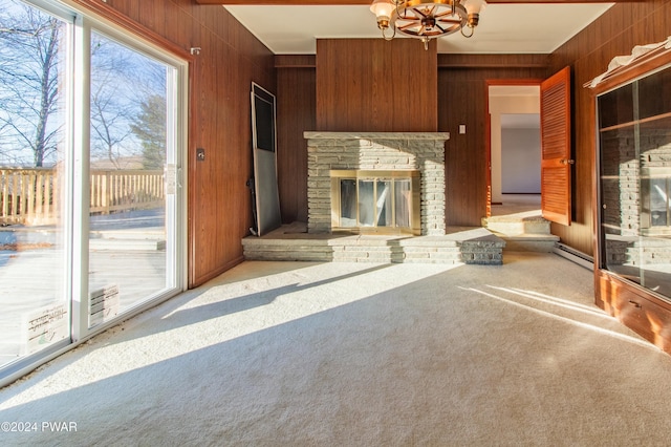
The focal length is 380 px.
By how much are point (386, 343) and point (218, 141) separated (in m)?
2.62

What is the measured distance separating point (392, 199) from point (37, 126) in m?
3.55

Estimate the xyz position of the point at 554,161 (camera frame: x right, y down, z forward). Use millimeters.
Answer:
(2760, -788, 4773)

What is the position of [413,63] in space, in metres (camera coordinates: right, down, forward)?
(0.97, -1.99, 4.71)

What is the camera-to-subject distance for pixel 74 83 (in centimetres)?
216

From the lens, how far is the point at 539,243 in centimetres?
492

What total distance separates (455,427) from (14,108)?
2432mm

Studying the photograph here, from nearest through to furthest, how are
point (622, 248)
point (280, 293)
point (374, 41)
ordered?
point (622, 248) < point (280, 293) < point (374, 41)

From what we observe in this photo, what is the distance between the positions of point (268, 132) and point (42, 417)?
167 inches

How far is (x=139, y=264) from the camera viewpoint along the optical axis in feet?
9.62

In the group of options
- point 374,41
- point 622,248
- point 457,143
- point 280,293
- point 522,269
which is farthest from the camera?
point 457,143

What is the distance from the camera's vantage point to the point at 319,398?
5.30ft

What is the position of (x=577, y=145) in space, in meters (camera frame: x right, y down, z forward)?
(2.86, -0.92, 4.47)

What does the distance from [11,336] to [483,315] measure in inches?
108

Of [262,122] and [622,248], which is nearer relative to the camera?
[622,248]

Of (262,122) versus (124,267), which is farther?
(262,122)

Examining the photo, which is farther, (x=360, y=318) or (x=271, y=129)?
(x=271, y=129)

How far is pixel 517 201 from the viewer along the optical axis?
859 cm

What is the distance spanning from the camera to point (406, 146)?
15.2 feet

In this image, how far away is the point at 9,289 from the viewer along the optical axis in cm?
189

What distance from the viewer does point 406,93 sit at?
4.72 metres

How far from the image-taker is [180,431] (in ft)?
4.60

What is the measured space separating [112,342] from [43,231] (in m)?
0.73
